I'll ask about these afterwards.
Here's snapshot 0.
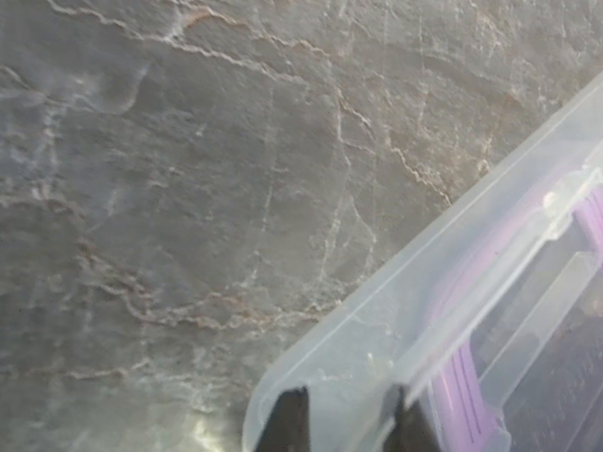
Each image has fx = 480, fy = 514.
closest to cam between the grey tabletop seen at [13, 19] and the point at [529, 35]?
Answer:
the grey tabletop seen at [13, 19]
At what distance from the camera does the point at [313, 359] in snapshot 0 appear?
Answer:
around 14.8 centimetres
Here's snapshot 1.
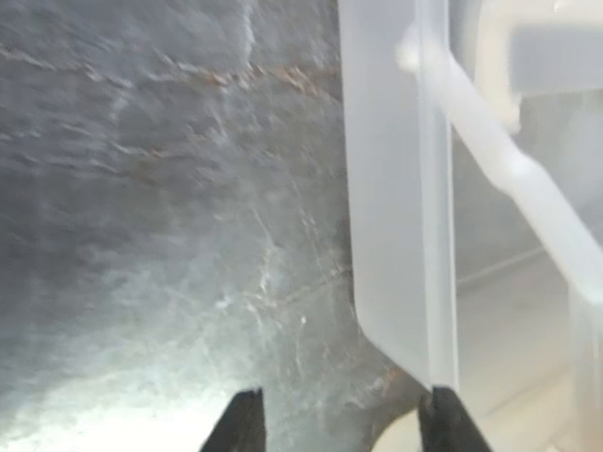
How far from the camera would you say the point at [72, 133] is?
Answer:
around 11.8 centimetres
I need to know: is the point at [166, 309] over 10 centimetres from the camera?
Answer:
yes
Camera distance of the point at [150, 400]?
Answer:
around 14.1 centimetres
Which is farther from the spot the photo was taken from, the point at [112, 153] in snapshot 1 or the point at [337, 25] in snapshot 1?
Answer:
the point at [337, 25] in snapshot 1
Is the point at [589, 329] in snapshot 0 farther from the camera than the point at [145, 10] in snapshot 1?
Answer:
yes
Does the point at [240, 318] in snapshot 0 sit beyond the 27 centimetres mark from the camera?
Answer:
no
